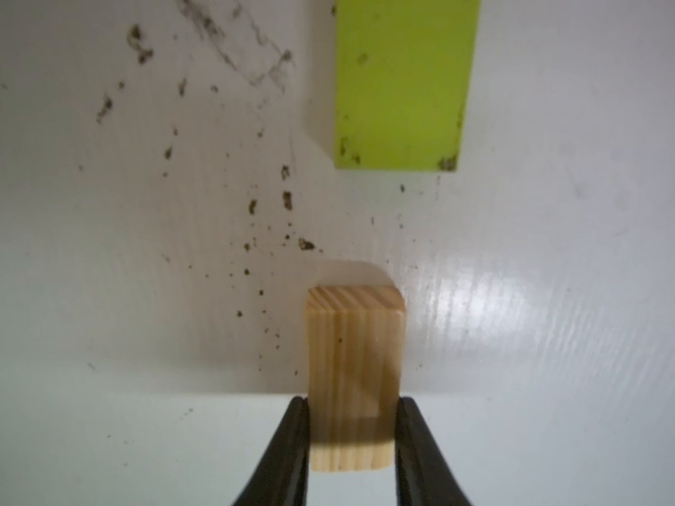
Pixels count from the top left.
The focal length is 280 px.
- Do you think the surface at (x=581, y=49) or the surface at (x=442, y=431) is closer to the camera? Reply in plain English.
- The surface at (x=581, y=49).
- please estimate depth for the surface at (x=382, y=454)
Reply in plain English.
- Close to 92mm.
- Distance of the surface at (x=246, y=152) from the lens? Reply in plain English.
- That's 78mm.
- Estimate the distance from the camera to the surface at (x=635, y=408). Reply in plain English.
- The depth is 101mm.
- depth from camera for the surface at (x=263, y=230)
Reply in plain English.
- Looks like 85mm.
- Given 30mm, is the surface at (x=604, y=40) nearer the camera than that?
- no
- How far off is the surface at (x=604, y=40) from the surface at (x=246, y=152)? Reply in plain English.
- Best guess: 94mm.
